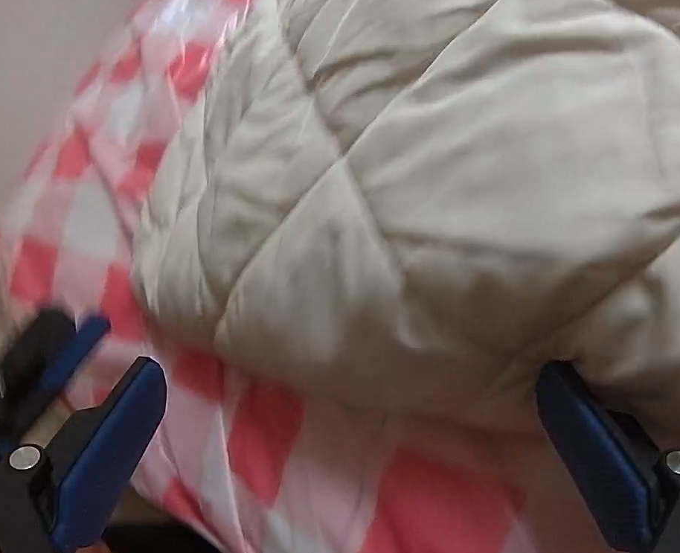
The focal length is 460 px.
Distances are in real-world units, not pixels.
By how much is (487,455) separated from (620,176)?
3.85 inches

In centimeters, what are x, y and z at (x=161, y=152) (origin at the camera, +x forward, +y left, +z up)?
(32.4, 13.7, 9.2)

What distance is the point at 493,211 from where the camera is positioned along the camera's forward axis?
113 mm

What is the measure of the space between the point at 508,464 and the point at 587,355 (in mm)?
54

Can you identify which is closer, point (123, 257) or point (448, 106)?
point (448, 106)

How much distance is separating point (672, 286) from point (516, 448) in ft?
0.25

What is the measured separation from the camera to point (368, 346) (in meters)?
0.15

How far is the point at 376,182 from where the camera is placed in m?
0.14

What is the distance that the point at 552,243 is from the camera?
0.10m

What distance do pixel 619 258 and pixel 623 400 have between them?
3.5 centimetres

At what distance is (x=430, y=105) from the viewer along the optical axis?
0.14 m

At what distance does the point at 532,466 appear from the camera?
12.9cm

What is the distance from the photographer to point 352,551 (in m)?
0.16

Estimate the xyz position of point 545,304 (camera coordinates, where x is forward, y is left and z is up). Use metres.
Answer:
(0.105, -0.050, -0.008)

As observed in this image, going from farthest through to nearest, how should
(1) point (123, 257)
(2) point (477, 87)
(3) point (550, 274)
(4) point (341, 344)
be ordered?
1. (1) point (123, 257)
2. (4) point (341, 344)
3. (2) point (477, 87)
4. (3) point (550, 274)

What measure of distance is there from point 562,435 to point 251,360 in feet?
0.47

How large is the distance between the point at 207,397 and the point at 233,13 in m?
0.34

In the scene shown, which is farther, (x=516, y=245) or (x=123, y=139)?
(x=123, y=139)

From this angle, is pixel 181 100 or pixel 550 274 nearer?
pixel 550 274

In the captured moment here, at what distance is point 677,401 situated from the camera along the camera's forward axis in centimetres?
8.0

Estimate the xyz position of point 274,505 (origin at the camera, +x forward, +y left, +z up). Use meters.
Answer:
(0.202, 0.032, -0.111)

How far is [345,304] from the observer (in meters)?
0.15

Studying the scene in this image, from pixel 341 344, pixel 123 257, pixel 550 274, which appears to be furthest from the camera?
pixel 123 257
